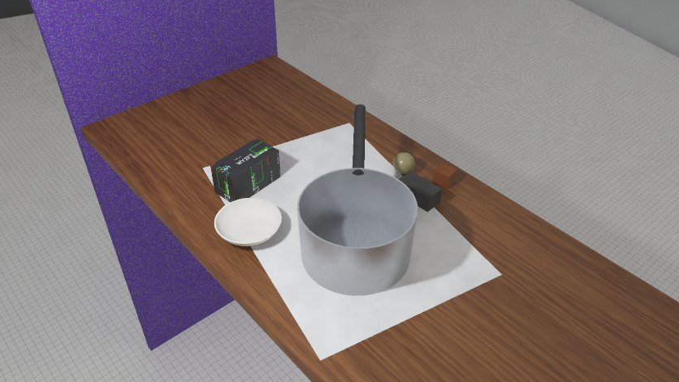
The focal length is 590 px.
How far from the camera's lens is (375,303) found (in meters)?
0.972

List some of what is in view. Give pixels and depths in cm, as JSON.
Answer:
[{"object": "box", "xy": [423, 191], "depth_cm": 113.2}, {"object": "bowl", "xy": [248, 222], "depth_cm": 111.0}, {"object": "ball", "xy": [403, 163], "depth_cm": 119.8}]

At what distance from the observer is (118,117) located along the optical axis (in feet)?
4.537

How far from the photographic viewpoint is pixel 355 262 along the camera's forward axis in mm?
926

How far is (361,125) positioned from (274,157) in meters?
0.187

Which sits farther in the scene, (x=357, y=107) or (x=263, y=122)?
(x=263, y=122)

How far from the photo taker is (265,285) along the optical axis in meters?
1.001

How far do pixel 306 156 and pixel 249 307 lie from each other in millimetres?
411

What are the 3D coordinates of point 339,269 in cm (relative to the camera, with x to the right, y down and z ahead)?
(-0.1, 12.5, 94.6)

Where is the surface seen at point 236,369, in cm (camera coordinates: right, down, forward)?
(-32.0, 55.6, 185.2)

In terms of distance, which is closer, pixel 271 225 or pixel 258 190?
pixel 271 225

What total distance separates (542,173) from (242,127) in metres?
1.677

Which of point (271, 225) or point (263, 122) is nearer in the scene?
point (271, 225)

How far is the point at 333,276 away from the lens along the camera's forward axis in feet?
3.159

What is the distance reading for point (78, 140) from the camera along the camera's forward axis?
4.495 feet

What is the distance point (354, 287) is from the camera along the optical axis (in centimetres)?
96.8

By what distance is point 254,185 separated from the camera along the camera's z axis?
3.818 ft

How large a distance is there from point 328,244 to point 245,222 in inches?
9.80
